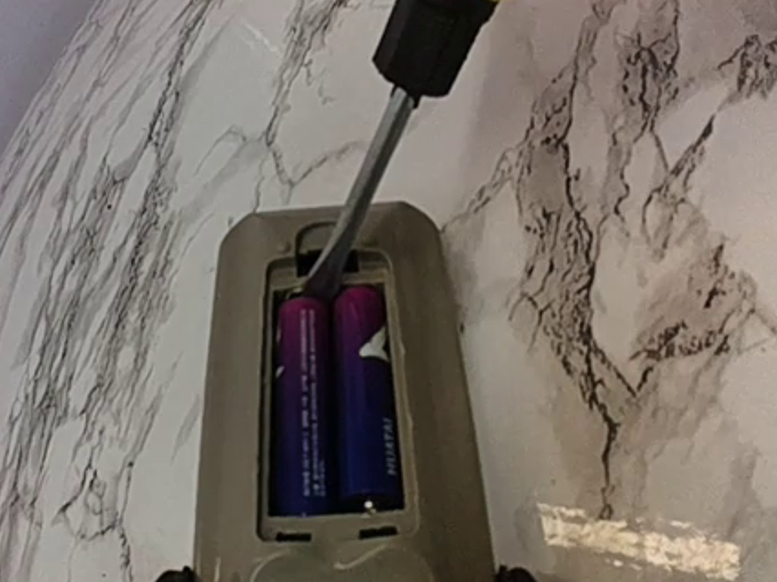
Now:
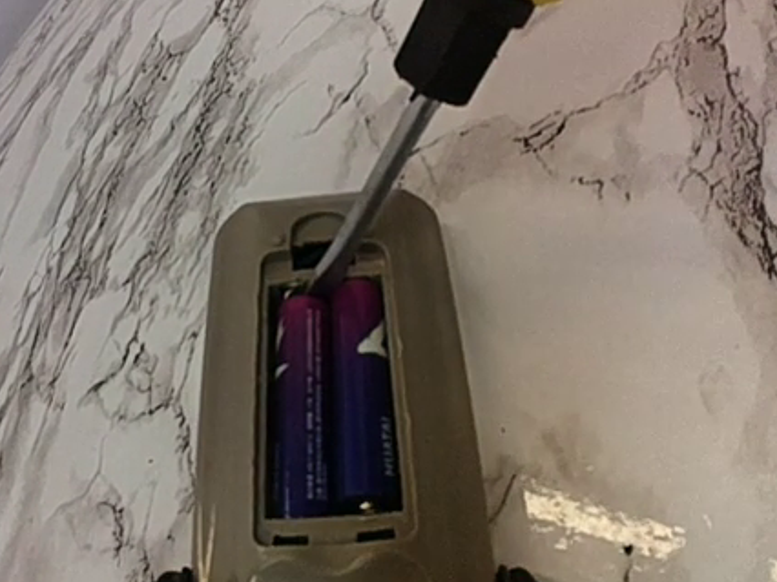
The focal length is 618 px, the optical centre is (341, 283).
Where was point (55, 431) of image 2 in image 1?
[37, 547]
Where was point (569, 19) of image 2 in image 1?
[432, 129]
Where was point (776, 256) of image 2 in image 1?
[598, 383]
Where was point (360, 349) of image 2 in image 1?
moved
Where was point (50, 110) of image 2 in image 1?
[25, 233]
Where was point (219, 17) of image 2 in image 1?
[152, 141]
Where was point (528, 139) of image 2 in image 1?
hidden
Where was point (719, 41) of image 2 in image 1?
[563, 140]
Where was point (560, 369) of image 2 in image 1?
hidden
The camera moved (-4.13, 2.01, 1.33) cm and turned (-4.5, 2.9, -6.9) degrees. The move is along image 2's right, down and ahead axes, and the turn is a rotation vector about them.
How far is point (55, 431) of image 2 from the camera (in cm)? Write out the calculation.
Same point in image 1: (37, 547)
Lens distortion: too large to triangulate
Estimated depth ≈ 19.2 cm
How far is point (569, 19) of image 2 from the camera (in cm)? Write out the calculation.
Same point in image 1: (432, 129)
Lens distortion: too large to triangulate
Estimated depth ≈ 14.9 cm
